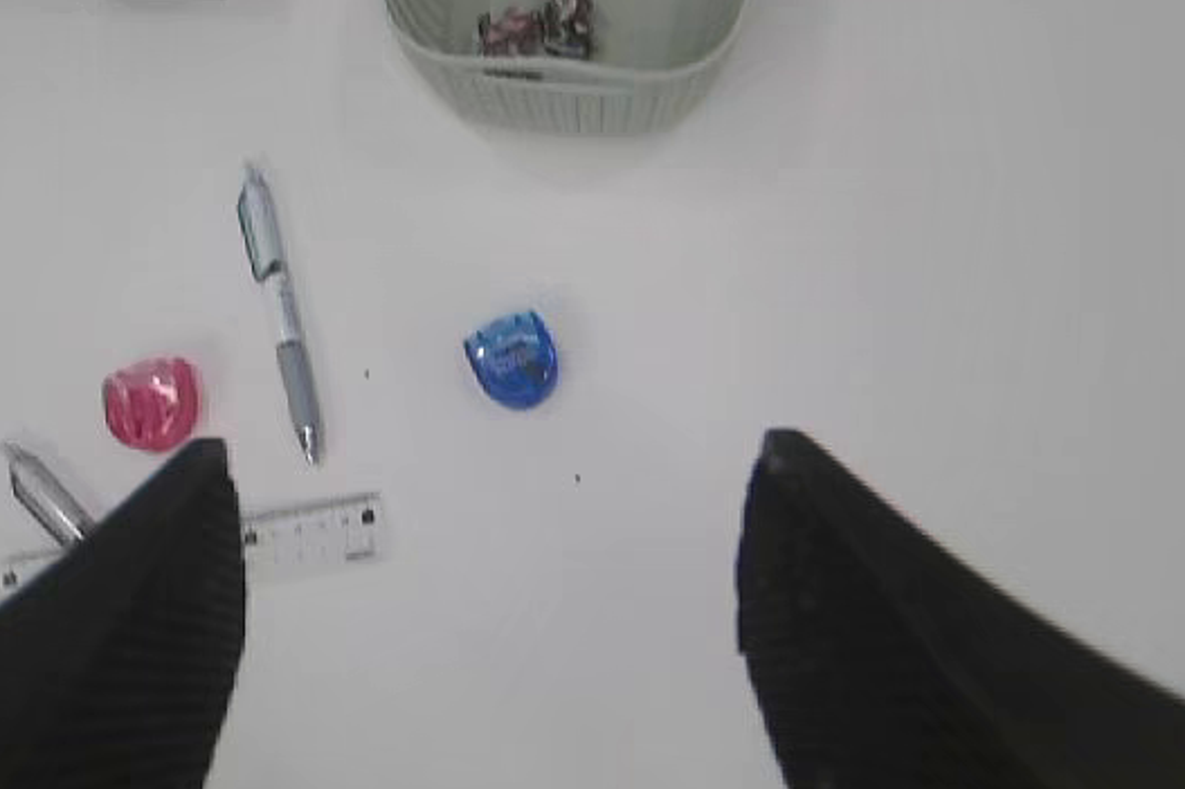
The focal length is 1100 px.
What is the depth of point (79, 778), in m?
0.08
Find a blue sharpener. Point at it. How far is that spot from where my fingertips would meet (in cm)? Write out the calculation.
Where the fingertips would meet: at (484, 465), depth ≈ 12.1 cm
Blue sharpener: at (513, 358), depth ≈ 47.2 cm
Ahead = object depth − fingertip depth = 47.2 − 12.1 = 35.1 cm
Right of the fingertips ≈ 0.9 cm
Down from the fingertips ≈ 2.8 cm
Distance = √(ahead² + right² + down²) = √(35.1² + 0.9² + 2.8²) = 35.2 cm
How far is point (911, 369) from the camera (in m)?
0.47
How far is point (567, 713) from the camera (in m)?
0.44
